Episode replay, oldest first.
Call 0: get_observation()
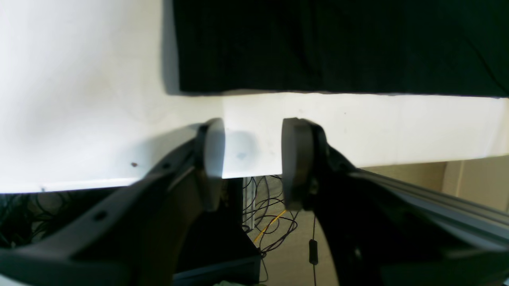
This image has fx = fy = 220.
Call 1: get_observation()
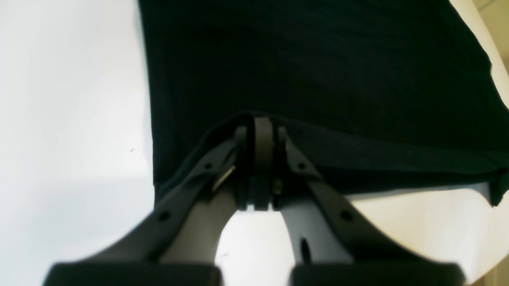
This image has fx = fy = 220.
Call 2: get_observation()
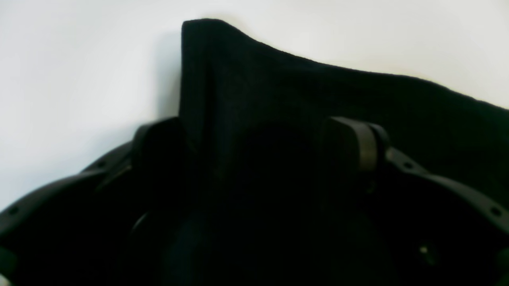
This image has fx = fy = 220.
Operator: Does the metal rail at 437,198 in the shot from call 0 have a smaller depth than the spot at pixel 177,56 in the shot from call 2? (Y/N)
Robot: N
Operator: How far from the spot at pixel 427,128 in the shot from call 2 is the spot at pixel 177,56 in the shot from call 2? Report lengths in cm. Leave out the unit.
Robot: 16.4
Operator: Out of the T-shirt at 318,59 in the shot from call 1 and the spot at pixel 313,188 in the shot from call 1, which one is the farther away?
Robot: T-shirt at 318,59 in the shot from call 1
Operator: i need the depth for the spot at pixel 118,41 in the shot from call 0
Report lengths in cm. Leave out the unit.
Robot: 9.6
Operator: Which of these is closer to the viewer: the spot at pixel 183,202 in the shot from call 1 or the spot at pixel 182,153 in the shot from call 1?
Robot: spot at pixel 183,202 in the shot from call 1
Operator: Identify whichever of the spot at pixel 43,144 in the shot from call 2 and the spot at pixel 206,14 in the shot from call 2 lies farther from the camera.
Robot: spot at pixel 206,14 in the shot from call 2
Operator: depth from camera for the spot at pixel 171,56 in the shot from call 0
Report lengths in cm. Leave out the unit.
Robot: 10.6
